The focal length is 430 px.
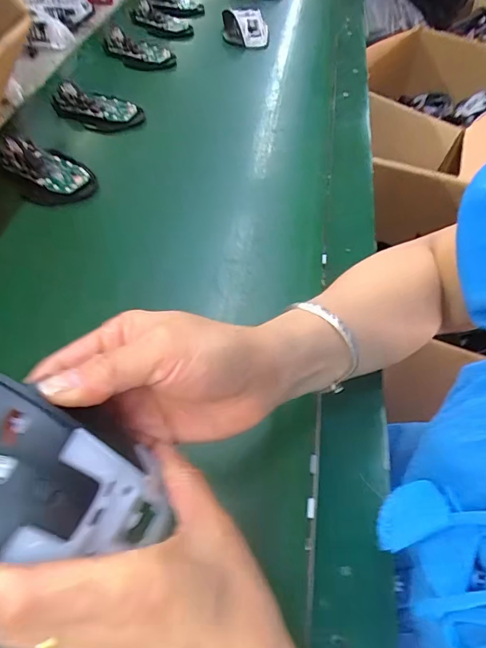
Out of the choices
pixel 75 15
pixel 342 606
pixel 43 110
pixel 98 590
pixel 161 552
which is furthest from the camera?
pixel 75 15

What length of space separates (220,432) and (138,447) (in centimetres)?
4.8

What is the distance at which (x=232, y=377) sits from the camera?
8.24 inches

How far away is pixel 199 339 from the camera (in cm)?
20.3

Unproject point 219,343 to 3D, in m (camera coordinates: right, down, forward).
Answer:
(-0.011, 0.009, 0.205)

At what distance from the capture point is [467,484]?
0.688 ft

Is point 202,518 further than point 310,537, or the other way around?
point 310,537

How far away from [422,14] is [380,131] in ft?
2.569

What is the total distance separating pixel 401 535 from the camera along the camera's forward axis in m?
0.230

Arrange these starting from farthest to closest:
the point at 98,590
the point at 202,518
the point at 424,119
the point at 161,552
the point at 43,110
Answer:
the point at 424,119 > the point at 43,110 > the point at 202,518 > the point at 161,552 > the point at 98,590

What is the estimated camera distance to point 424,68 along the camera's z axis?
4.292 feet

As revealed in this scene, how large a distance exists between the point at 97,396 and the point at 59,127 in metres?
0.479

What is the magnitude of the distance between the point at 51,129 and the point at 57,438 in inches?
19.55

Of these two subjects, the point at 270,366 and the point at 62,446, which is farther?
the point at 270,366

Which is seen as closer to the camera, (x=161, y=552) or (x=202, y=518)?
(x=161, y=552)

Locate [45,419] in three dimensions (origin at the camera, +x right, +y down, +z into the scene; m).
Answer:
(-0.079, 0.039, 0.173)

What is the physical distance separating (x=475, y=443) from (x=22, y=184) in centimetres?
46.2

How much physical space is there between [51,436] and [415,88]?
4.966 feet

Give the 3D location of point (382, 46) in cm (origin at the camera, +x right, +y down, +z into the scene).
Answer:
(40.1, -79.5, 122.9)

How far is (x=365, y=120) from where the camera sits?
0.622m

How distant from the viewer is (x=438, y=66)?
1.316m

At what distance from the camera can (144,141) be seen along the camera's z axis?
0.668 m

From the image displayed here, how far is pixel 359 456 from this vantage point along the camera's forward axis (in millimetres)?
298
